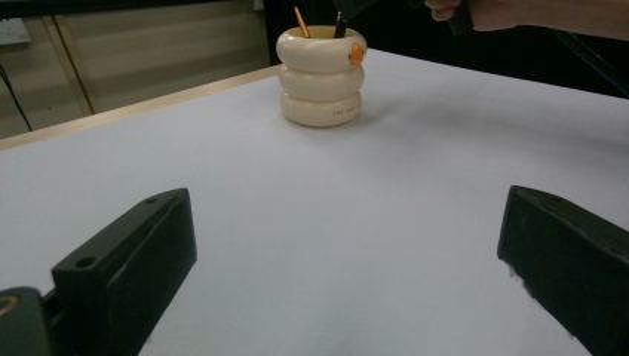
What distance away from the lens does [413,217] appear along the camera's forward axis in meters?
0.254

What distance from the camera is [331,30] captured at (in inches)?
15.47

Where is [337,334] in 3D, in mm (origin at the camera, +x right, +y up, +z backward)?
(12, -85, -175)

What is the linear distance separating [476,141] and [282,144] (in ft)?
0.711

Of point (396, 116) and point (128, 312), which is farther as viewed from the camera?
point (396, 116)

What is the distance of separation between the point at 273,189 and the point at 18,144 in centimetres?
34.3

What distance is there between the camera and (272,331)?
176mm

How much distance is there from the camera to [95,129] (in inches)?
14.74

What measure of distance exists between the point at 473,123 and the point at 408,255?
0.825ft

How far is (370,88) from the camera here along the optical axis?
499mm

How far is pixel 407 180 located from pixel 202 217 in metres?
0.181

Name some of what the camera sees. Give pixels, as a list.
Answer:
- yellow stick [300,22]

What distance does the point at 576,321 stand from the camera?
0.224 ft

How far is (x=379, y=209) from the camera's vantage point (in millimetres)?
262

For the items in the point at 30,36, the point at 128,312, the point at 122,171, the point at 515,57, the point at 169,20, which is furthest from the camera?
the point at 169,20

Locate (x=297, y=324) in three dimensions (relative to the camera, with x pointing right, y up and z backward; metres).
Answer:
(-0.010, -0.081, -0.180)

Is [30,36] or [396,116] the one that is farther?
[30,36]

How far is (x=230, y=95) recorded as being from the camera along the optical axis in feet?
1.541
